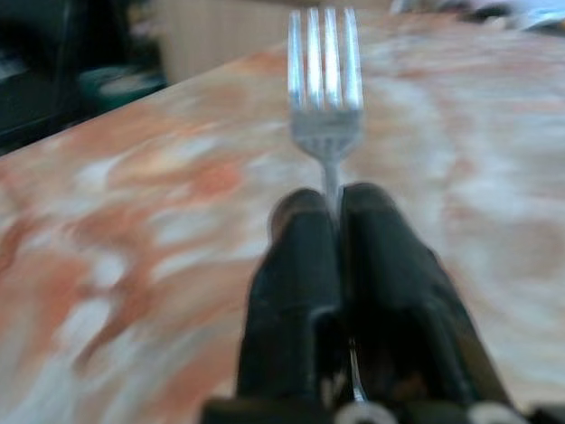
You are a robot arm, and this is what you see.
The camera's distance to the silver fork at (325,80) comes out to 12.1 centimetres.
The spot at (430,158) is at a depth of 30.5 centimetres.
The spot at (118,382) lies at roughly 16.1 centimetres from the camera.
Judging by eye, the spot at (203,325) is 18.3 centimetres from the camera.
